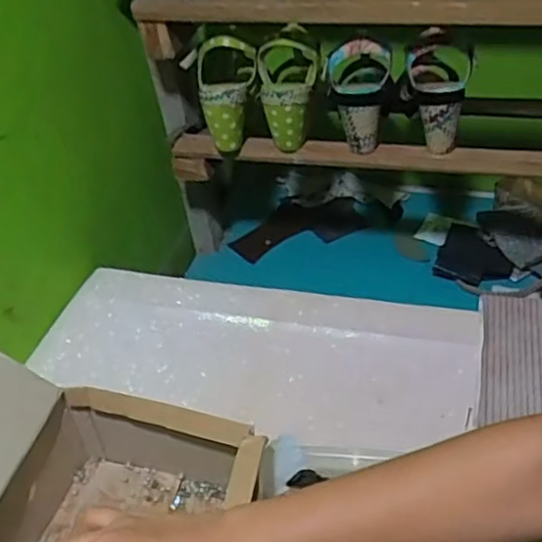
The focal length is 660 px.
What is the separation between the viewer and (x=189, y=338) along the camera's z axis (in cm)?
80.4

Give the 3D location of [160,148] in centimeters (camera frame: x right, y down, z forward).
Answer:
(-17.0, -19.0, 104.4)

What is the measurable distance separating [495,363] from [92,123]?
0.599m

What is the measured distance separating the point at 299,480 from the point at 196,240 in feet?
2.014

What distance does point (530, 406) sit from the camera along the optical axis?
68.0 cm

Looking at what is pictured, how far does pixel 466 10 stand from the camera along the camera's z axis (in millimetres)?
734

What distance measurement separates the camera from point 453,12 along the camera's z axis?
74.1 cm

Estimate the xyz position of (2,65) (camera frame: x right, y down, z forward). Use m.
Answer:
(-0.290, -0.223, 0.745)

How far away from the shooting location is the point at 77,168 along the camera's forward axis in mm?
873

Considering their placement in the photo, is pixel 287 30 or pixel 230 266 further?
pixel 230 266

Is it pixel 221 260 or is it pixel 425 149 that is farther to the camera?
pixel 221 260

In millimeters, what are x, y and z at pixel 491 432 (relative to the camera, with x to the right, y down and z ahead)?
(131, 96, 386)

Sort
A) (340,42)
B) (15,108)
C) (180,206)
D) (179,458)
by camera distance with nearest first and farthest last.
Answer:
(179,458) → (15,108) → (340,42) → (180,206)

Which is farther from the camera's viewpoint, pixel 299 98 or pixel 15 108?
pixel 299 98

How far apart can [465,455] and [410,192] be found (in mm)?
895

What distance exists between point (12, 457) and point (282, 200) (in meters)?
0.795

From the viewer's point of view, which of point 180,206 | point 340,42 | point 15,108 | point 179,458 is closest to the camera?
point 179,458

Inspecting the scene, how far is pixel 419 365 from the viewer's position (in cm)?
73.2

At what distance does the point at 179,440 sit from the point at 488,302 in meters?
0.386

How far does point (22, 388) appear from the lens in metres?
0.602

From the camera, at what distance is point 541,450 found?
357mm

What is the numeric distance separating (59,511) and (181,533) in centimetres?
30.1

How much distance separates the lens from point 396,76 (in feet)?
3.153
